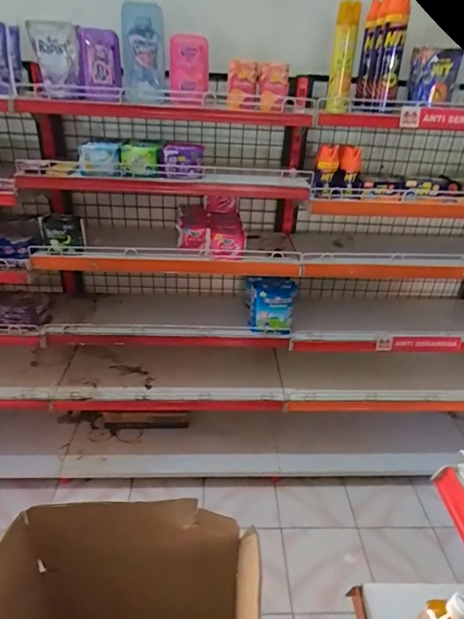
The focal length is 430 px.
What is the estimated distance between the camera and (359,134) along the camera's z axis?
1.566 m

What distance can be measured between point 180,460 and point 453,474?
1372 mm

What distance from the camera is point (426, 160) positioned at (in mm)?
1612

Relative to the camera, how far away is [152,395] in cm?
164.9

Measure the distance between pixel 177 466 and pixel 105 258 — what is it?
0.913m

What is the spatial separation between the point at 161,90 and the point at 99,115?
29.9 cm

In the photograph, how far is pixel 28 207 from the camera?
5.306ft

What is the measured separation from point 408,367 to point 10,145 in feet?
6.695

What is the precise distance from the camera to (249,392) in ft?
5.434

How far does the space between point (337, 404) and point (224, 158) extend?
102.1 cm

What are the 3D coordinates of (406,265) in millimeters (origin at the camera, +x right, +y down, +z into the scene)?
(579, -145, 1429)

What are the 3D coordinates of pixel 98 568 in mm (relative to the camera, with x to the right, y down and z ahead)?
(-255, 496, 824)

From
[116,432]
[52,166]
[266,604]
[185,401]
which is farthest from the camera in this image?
[116,432]

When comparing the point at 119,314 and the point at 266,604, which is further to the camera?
the point at 119,314

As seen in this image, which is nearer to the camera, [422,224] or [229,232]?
[229,232]

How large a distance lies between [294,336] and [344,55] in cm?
89.7

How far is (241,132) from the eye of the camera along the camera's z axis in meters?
1.549

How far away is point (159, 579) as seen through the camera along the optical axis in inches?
34.02

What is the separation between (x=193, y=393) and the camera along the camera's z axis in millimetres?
1673

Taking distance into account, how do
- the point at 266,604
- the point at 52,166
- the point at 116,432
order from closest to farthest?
the point at 52,166 < the point at 266,604 < the point at 116,432

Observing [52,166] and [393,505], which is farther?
[393,505]

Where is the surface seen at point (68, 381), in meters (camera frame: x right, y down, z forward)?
(-0.658, 0.292, 1.750)

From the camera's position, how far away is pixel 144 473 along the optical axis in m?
1.767
